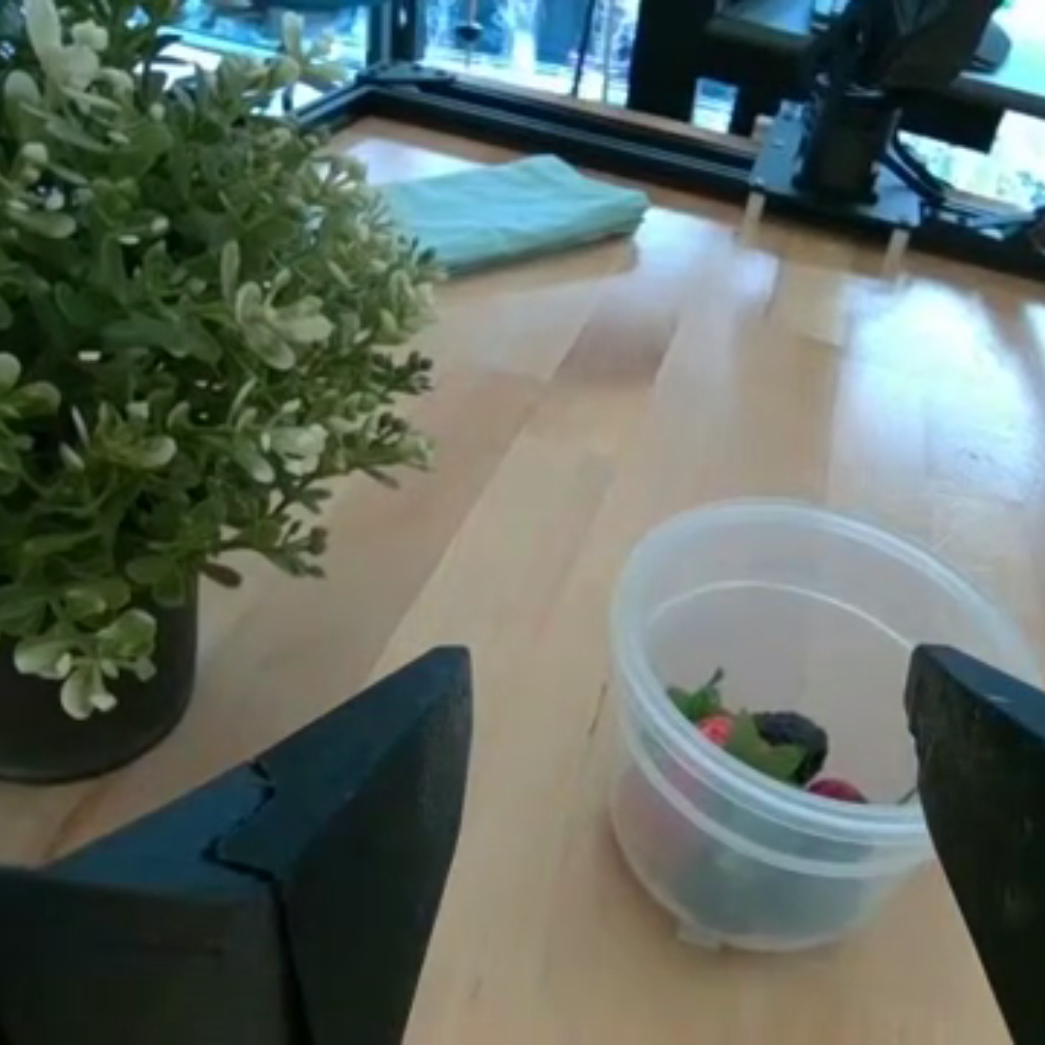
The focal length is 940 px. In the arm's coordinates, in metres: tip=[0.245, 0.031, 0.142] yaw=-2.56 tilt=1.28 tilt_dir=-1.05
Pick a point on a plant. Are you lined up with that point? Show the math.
Plant: pixel (50, 294)
Spot straight below the gripper: below the image
Offset right in the image ≈ -0.104 m
Offset up in the image ≈ 0.071 m
Image right, in the arm's axes = (cos(yaw), sin(yaw)) = (cos(-2.56), sin(-2.56)) = (-0.836, -0.549)
Image up, in the arm's axes = (-sin(yaw), cos(yaw)) = (0.549, -0.836)
Move = offset right * image right + offset up * image up = -0.104 * (-0.836, -0.549) + 0.071 * (0.549, -0.836) = (0.126, -0.002) m
Goal = tip + move = (0.245, 0.031) + (0.126, -0.002) = (0.371, 0.029) m
Distance to move = sqrt(0.126^2 + (-0.002)^2) = 0.126 m
Lined up (within 0.02 m)? 0.126 >= 0.02, so no
